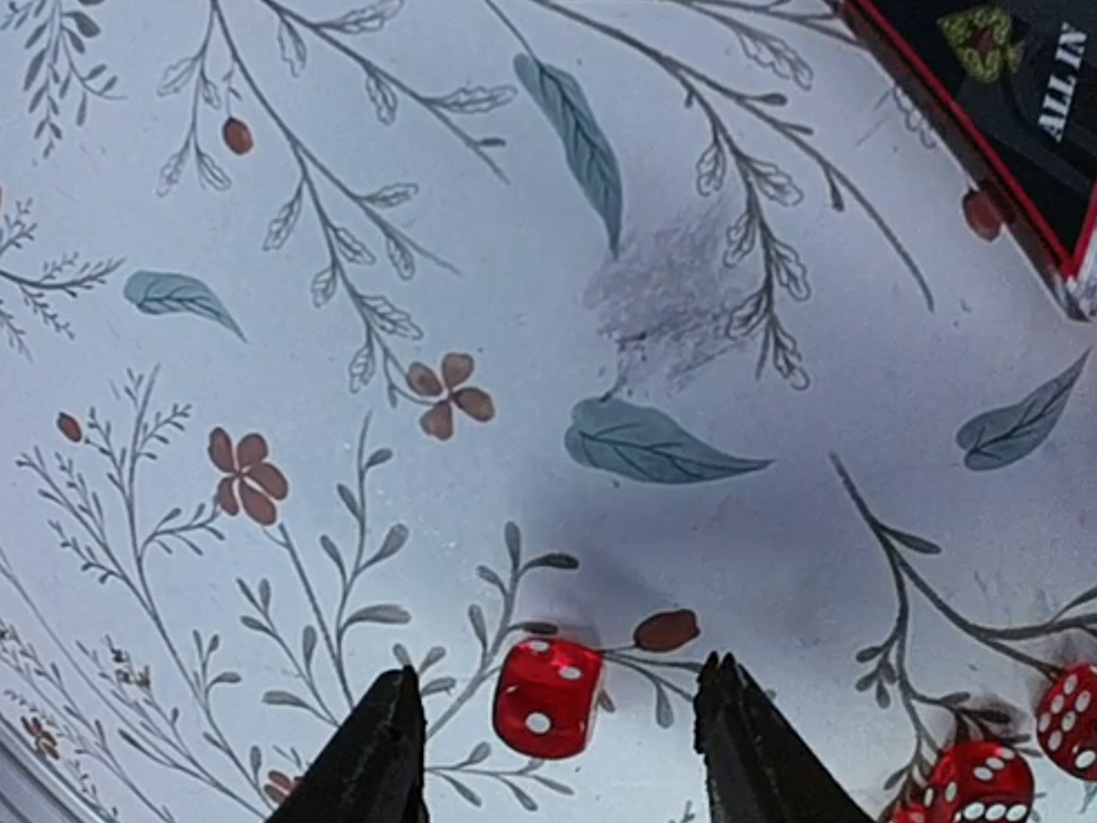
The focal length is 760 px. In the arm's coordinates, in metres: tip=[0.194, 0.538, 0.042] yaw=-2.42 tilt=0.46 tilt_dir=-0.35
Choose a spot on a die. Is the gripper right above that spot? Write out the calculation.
Die: pixel (1093, 719)
Where the gripper would land: (599, 615)
Offset right in the picture ≈ 0.085 m
Offset up in the picture ≈ -0.016 m
Picture right, in the arm's axes = (cos(yaw), sin(yaw)) = (cos(-2.42), sin(-2.42)) = (-0.751, -0.661)
Picture up, in the arm's axes = (-sin(yaw), cos(yaw)) = (0.661, -0.751)
Move = offset right × picture right + offset up × picture up = 0.085 × (-0.751, -0.661) + (-0.016) × (0.661, -0.751) = (-0.074, -0.044) m
Target = tip + move = (0.194, 0.538) + (-0.074, -0.044) = (0.120, 0.494) m
Length of the move = √((-0.074)² + (-0.044)²) = 0.086 m
Lined up (within 0.02 m)? 0.086 ≥ 0.02, so no
